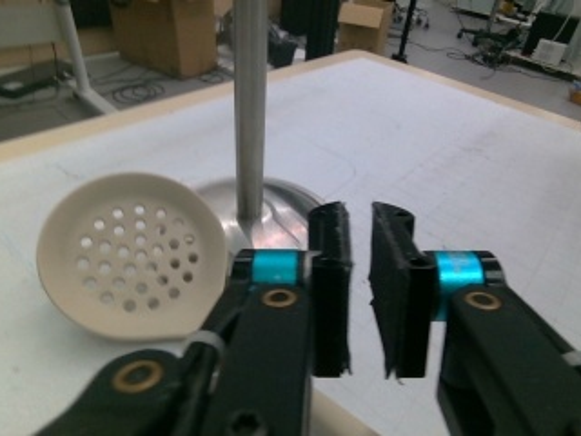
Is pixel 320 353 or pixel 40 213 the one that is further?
pixel 40 213

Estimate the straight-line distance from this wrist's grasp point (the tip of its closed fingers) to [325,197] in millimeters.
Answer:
245

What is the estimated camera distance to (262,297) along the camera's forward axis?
65mm

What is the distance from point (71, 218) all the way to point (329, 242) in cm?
20.3

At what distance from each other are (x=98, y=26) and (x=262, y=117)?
102.33 inches

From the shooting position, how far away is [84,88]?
185.4 cm

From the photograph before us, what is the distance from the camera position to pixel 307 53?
5.342 ft

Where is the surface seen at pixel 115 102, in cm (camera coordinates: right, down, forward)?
(-83.3, -55.1, 194.3)

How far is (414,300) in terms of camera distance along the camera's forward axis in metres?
0.070

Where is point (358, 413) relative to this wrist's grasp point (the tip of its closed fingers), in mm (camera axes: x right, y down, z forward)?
(18, 95, 92)

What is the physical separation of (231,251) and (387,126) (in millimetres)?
291

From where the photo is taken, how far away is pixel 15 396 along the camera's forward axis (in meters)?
0.204

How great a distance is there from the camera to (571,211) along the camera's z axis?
0.365 meters

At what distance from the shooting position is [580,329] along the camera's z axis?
0.253 meters

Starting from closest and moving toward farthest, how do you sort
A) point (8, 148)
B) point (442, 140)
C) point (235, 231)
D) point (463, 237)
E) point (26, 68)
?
point (235, 231), point (463, 237), point (8, 148), point (442, 140), point (26, 68)

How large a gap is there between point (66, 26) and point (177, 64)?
0.596 metres

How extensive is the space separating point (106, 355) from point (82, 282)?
0.139ft

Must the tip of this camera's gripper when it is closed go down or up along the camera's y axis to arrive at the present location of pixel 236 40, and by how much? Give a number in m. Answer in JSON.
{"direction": "up", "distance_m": 0.104}

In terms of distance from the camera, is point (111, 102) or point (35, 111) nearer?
point (35, 111)

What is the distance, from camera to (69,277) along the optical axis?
0.226 m

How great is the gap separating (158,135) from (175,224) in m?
0.191

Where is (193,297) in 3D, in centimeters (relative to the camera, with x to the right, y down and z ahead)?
(-6.0, 5.0, 25.3)

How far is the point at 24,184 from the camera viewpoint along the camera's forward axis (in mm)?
341

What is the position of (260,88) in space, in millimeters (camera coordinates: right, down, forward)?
(-17, -77, 235)

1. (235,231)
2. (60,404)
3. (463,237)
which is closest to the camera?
(60,404)

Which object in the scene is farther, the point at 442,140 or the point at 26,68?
the point at 26,68

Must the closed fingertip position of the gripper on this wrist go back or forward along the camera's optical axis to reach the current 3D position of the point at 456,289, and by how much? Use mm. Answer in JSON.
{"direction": "back", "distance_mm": 43}
